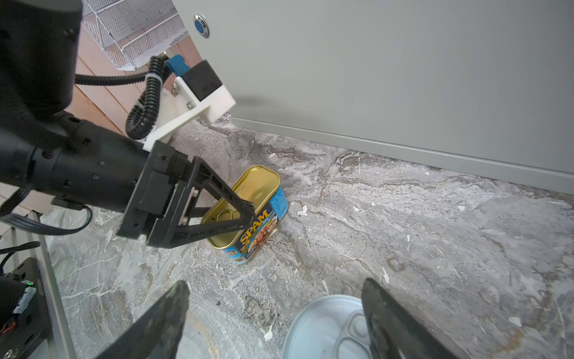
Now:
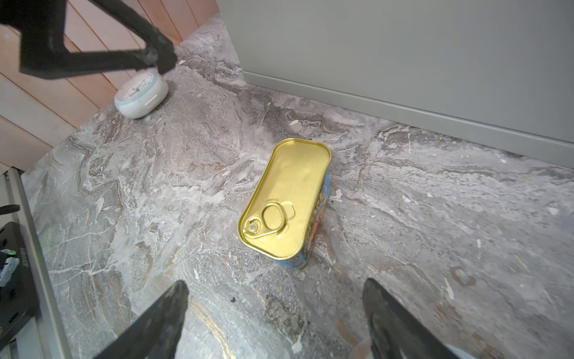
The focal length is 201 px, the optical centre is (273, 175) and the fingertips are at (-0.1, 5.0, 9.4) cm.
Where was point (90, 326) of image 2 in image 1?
[96, 340]
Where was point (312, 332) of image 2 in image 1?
[281, 322]
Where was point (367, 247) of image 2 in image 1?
[325, 249]
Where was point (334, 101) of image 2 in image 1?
[303, 136]
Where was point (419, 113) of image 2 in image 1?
[364, 142]
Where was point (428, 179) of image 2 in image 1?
[372, 192]
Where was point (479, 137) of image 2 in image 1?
[409, 157]
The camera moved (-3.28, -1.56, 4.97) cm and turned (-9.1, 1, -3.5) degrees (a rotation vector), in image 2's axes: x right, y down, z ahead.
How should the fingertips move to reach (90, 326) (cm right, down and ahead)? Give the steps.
Same point in image 1: (96, 340)
Lens distortion: small
Corrected for the turn = (96, 340) rotated by (9.1, -1, 3.5) degrees = (100, 285)
Parallax in y = 285 − 326 = -41 px
Pixels from centre = 285 − 175 = 110 px
Depth = (focal length × move down − pixels from centre × move ahead) ÷ parallax = (201 × (-1.56) − 110 × 4.97) ÷ (-41) = (-313.56 − 546.7) ÷ (-41) = -860.26 ÷ (-41) = 21.0 cm
Right of the camera ≈ -19.1 cm
Down from the camera ≈ 14.9 cm
Offset = (right, down, depth) − fingertips = (-19.1, 14.9, 21.0) − (-0.1, 5.0, 9.4) = (-19.0, 9.9, 11.6) cm
Would the fingertips close on that exact spot? no
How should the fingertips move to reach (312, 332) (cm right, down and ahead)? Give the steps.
Same point in image 1: (281, 322)
Lens distortion: small
Corrected for the turn = (281, 322) rotated by (9.1, -1, 3.5) degrees = (270, 278)
Parallax in y = 278 − 332 = -54 px
Pixels from centre = 278 − 175 = 103 px
Depth = (focal length × move down − pixels from centre × move ahead) ÷ parallax = (201 × (-1.56) − 103 × 4.97) ÷ (-54) = (-313.56 − 511.91) ÷ (-54) = -825.47 ÷ (-54) = 15.3 cm
Right of the camera ≈ 3.1 cm
Down from the camera ≈ 11.3 cm
Offset = (right, down, depth) − fingertips = (3.1, 11.3, 15.3) − (-0.1, 5.0, 9.4) = (3.2, 6.3, 5.9) cm
Would the fingertips close on that exact spot? no
